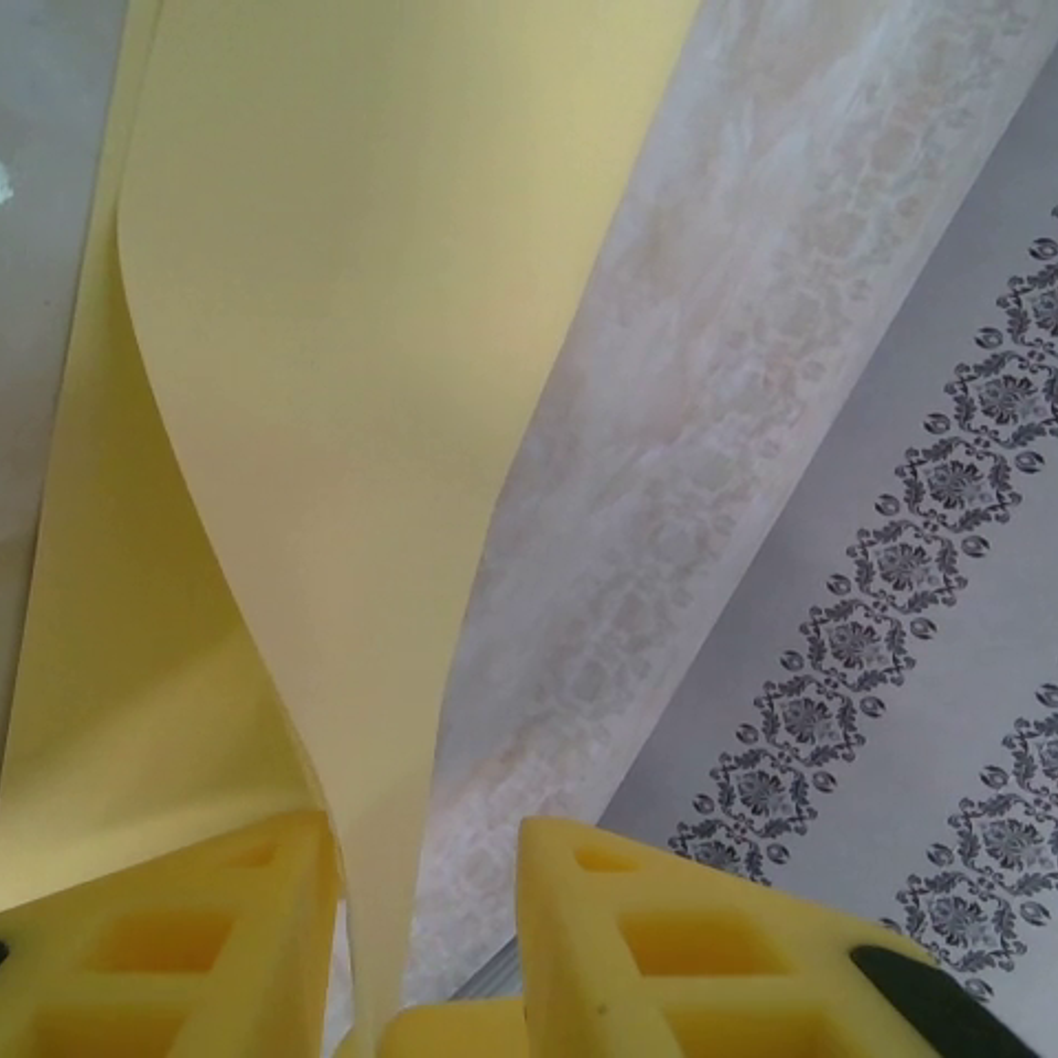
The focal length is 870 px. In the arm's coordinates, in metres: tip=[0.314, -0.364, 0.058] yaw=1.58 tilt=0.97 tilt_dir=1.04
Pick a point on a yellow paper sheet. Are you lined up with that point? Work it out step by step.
Yellow paper sheet: at (373, 188)
Where the gripper would land if it went straight down: (177, 649)
Error right in the picture ≈ 0.041 m
Error up in the picture ≈ 0.044 m
Picture right, in the arm's axes = (cos(yaw), sin(yaw)) = (cos(1.58), sin(1.58)) = (-0.009, 1.000)
Picture up, in the arm's axes = (-sin(yaw), cos(yaw)) = (-1.000, -0.009)
Move = error right * picture right + error up * picture up = 0.041 * (-0.009, 1.000) + 0.044 * (-1.000, -0.009) = (-0.044, 0.041) m
New position = tip + move = (0.314, -0.364) + (-0.044, 0.041) = (0.270, -0.323) m
Length of the move = sqrt((-0.044)^2 + 0.041^2) = 0.060 m
Lined up (within 0.02 m)? 0.060 >= 0.02, so no
